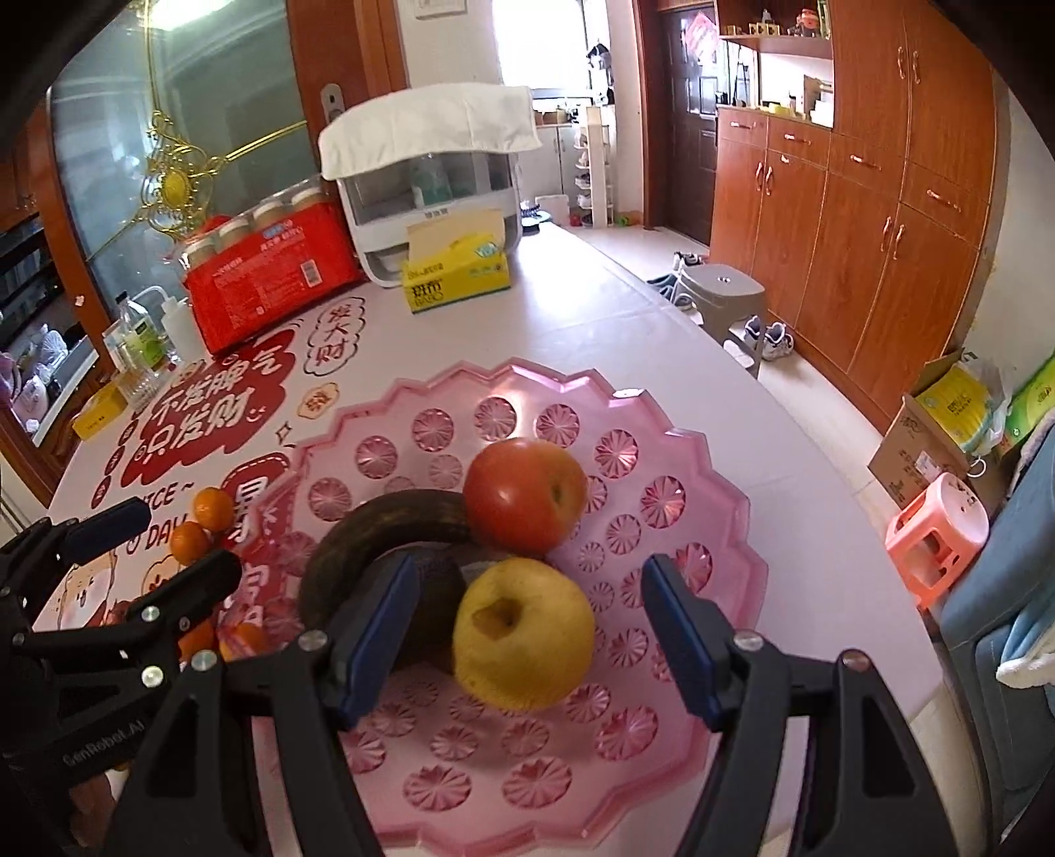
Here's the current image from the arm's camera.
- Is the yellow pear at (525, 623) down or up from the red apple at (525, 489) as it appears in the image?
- Down.
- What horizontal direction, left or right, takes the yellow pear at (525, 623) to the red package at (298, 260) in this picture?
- Left.
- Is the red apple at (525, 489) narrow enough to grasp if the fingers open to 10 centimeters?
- Yes.
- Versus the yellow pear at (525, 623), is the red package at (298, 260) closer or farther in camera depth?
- Farther.
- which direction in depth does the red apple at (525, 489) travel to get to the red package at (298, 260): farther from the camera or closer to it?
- Farther.
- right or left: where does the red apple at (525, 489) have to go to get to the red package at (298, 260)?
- Left.
